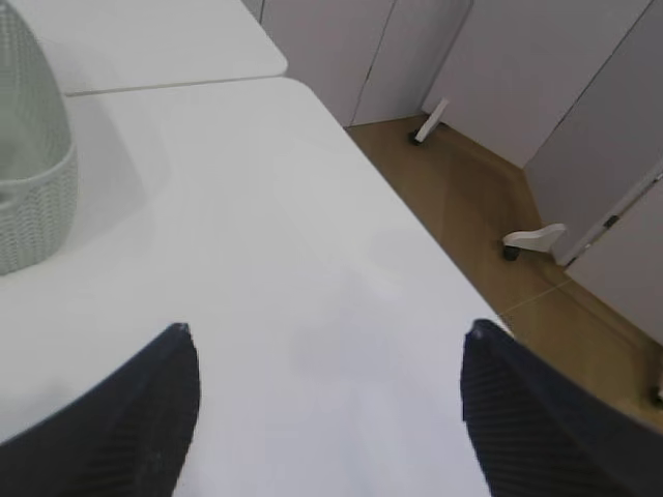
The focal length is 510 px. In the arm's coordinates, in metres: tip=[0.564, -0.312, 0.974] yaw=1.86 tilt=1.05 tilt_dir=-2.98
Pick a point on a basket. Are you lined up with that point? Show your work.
Basket: at (37, 150)
Where the gripper would land, going straight down: (243, 484)
Offset right in the picture ≈ -0.175 m
Offset up in the picture ≈ 0.234 m
Picture right, in the arm's axes = (cos(yaw), sin(yaw)) = (cos(1.86), sin(1.86)) = (-0.285, 0.958)
Picture up, in the arm's axes = (-sin(yaw), cos(yaw)) = (-0.958, -0.285)
Move = offset right × picture right + offset up × picture up = -0.175 × (-0.285, 0.958) + 0.234 × (-0.958, -0.285) = (-0.174, -0.234) m
Target = tip + move = (0.564, -0.312) + (-0.174, -0.234) = (0.390, -0.546) m
Length of the move = √((-0.174)² + (-0.234)²) = 0.292 m
Lined up (within 0.02 m)? 0.292 ≥ 0.02, so no
